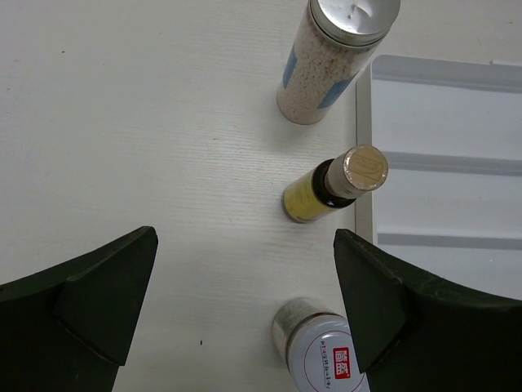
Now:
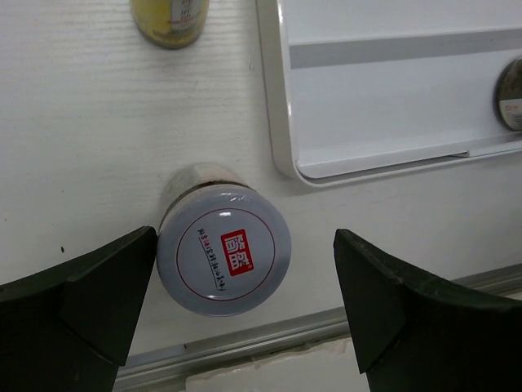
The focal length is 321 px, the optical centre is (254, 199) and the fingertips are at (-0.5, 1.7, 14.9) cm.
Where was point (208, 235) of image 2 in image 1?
[326, 346]
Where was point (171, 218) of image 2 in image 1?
[302, 333]
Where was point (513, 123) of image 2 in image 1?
out of view
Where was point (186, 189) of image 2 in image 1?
[307, 315]
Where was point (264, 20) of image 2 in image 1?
[360, 215]
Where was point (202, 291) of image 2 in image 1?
[317, 386]
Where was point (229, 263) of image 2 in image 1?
[335, 369]
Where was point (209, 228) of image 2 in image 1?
[326, 342]
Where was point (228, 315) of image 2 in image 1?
out of view
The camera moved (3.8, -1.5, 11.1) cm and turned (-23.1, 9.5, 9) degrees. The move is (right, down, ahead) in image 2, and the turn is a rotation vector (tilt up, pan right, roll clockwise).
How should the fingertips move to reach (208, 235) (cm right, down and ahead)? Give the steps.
In image 1: (326, 346)
Lens distortion: small
Corrected for the turn = (326, 346) rotated by (23.1, -9.5, -9) degrees = (277, 199)
Parallax in x = 277 - 208 = 69 px
Pixels from centre = 277 - 254 = 23 px
Depth = (focal length * move right - pixels from centre * move ahead) / parallax = (321 * 3.8 - 23 * 11.1) / 69 = (1219.8 - 255.3) / 69 = 964.5 / 69 = 14.0 cm
Right of the camera = (x - centre x) * depth / focal length = (208 - 254) * 14.0 / 321 = -2.0 cm
Down from the camera = (y - centre y) * depth / focal length = (235 - 199) * 14.0 / 321 = 1.6 cm
From the fingertips = (right, down, depth) - fingertips = (-2.0, 1.6, 14.0) - (-0.5, 1.7, 14.9) = (-1.5, -0.1, -0.9) cm
Between the fingers? yes
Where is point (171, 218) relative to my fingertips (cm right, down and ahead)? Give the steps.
In image 1: (302, 333)
Lens distortion: small
Corrected for the turn = (302, 333) rotated by (23.1, -9.5, -9) degrees = (255, 192)
Parallax in x = 255 - 171 = 84 px
Pixels from centre = 255 - 254 = 1 px
Depth = (focal length * move right - pixels from centre * move ahead) / parallax = (321 * 3.8 - 1 * 11.1) / 84 = (1219.8 - 11.1) / 84 = 1208.7 / 84 = 14.4 cm
Right of the camera = (x - centre x) * depth / focal length = (171 - 254) * 14.4 / 321 = -3.7 cm
Down from the camera = (y - centre y) * depth / focal length = (218 - 199) * 14.4 / 321 = 0.9 cm
From the fingertips = (right, down, depth) - fingertips = (-3.7, 0.9, 14.4) - (-0.5, 1.7, 14.9) = (-3.2, -0.8, -0.5) cm
Between the fingers? maybe
